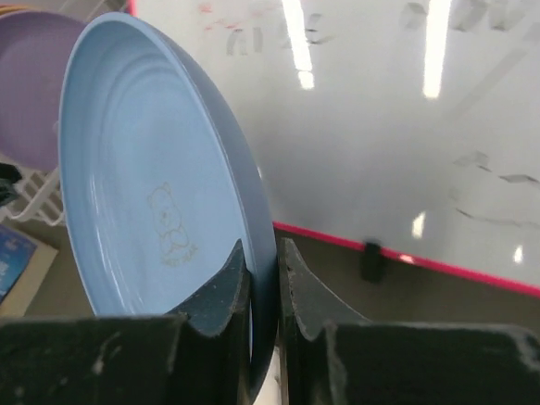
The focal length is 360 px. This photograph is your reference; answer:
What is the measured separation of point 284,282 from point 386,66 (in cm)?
19.9

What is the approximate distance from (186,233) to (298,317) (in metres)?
0.12

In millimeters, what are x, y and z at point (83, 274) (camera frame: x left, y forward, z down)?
(120, 235, 46)

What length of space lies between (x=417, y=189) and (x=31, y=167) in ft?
1.56

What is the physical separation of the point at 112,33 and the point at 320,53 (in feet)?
0.51

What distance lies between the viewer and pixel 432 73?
228 millimetres

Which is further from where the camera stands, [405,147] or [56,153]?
[56,153]

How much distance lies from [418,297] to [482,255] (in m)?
0.06

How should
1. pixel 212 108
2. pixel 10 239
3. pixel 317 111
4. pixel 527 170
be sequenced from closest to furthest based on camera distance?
pixel 212 108 < pixel 527 170 < pixel 317 111 < pixel 10 239

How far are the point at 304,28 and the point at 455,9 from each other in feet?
0.34

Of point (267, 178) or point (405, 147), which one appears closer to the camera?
point (405, 147)

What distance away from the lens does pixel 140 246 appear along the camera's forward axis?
21.5cm

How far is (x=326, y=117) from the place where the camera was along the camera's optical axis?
275 millimetres

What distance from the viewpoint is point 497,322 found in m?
0.24

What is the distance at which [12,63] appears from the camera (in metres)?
0.43

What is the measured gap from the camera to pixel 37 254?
494mm

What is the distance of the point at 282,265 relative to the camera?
0.11m

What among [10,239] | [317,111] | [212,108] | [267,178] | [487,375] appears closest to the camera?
[487,375]

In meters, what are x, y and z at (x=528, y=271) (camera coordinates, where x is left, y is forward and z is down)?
(-0.162, 0.222, 0.043)

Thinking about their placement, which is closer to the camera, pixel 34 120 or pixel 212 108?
pixel 212 108

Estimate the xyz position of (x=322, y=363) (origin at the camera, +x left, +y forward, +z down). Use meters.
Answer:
(-0.005, 0.032, 0.014)

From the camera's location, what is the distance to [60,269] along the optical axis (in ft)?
1.60

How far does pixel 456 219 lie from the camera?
239 mm
